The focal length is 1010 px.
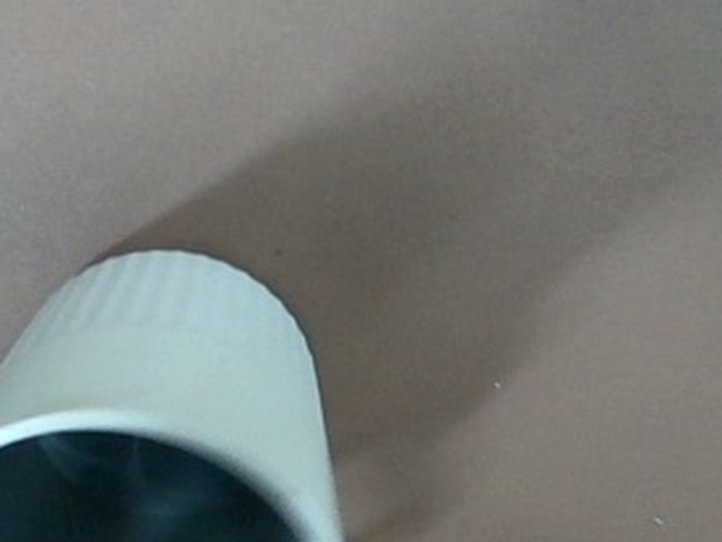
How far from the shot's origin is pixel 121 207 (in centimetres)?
24.2

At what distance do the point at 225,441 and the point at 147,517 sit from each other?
0.295ft

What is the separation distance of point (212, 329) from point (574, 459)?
4.52 inches

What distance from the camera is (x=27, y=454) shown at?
0.735ft

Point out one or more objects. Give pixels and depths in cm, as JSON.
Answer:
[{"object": "cup", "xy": [194, 363], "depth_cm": 17.7}]

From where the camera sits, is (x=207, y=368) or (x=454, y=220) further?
(x=454, y=220)

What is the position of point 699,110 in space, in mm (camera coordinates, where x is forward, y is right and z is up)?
(236, 77, 37)

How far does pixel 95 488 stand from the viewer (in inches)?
9.20

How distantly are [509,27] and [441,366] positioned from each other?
85mm

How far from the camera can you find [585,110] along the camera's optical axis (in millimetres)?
236

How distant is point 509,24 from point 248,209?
0.244 feet

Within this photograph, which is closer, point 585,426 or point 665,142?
point 665,142

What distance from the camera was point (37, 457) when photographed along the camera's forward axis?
0.228m

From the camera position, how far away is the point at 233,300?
0.219 meters

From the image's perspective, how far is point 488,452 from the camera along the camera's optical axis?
0.265m

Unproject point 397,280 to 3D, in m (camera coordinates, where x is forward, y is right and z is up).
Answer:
(0.250, 0.009, -0.002)

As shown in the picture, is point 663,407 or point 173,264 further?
point 663,407

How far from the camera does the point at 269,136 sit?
238 mm
